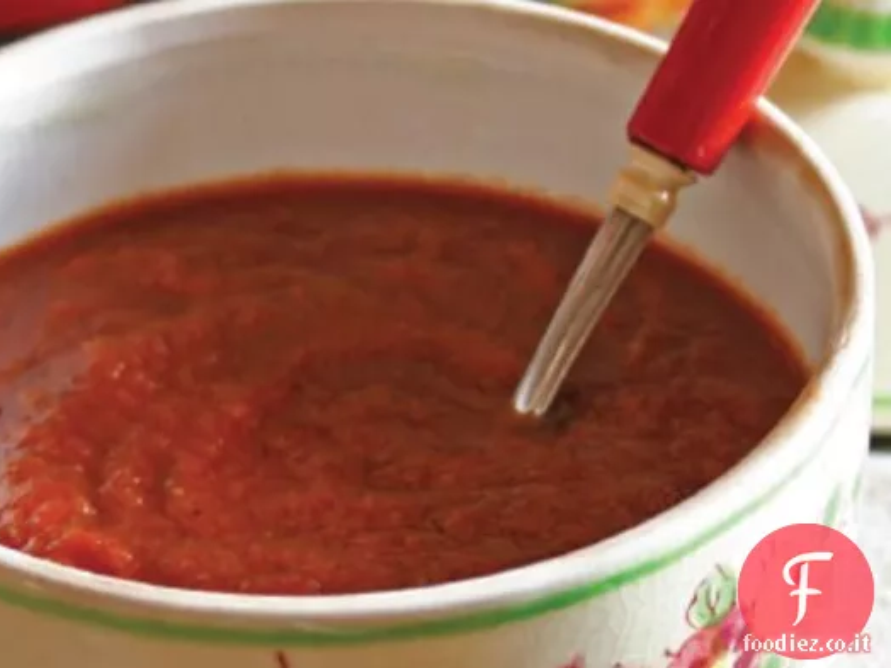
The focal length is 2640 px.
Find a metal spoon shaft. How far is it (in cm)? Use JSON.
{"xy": [582, 308], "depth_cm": 34.3}
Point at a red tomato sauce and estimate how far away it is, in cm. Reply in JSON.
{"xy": [310, 388], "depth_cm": 34.5}
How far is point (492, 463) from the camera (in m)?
0.322
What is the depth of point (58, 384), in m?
0.348
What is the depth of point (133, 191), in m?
0.397
